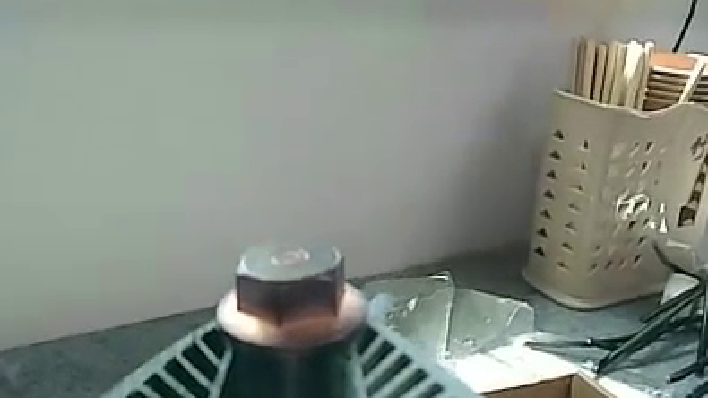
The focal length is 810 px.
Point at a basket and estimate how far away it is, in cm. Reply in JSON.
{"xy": [630, 176], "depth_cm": 59.1}
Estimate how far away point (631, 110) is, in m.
0.57
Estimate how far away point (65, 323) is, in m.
0.53
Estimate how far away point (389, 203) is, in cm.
63.2
